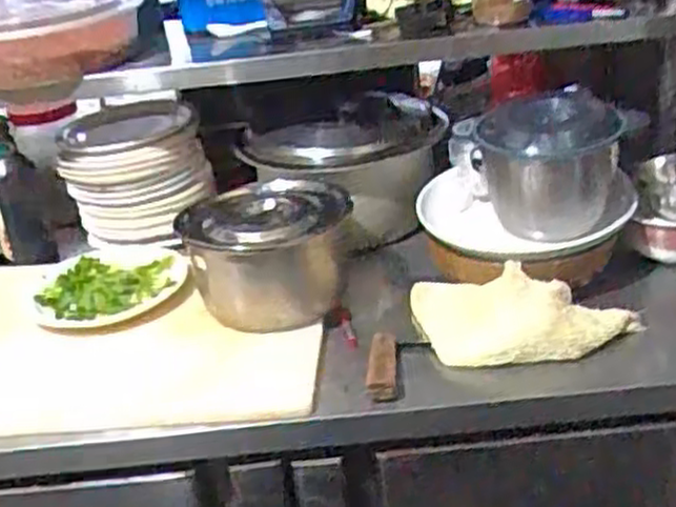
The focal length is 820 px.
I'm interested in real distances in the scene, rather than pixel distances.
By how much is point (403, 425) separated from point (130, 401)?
1.224ft

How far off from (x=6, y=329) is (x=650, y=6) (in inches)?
38.98

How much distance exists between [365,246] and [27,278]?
1.589 ft

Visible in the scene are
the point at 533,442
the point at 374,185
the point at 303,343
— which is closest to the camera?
the point at 533,442

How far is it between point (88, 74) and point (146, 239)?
28.2cm

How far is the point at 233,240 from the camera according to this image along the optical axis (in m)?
1.016

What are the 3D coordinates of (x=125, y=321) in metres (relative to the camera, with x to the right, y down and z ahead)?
(-0.277, 0.088, 1.079)

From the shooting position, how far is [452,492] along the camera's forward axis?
0.954 m

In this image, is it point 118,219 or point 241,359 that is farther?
point 118,219

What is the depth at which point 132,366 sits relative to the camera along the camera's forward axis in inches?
41.47

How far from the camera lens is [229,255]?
38.52 inches

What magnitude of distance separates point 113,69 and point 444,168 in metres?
0.478

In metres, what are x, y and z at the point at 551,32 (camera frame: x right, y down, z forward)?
(0.313, -0.324, 1.194)

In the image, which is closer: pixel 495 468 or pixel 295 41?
pixel 495 468

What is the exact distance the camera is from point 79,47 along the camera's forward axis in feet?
3.772

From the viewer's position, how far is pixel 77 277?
1.161 metres

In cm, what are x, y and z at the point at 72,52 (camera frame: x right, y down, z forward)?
(-36.6, -27.7, 114.3)

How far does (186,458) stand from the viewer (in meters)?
0.909

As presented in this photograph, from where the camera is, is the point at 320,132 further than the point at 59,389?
Yes

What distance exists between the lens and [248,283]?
100.8 cm

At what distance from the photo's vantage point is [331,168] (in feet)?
3.845

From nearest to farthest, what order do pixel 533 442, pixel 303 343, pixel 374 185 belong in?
pixel 533 442
pixel 303 343
pixel 374 185

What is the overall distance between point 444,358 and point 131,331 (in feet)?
1.321
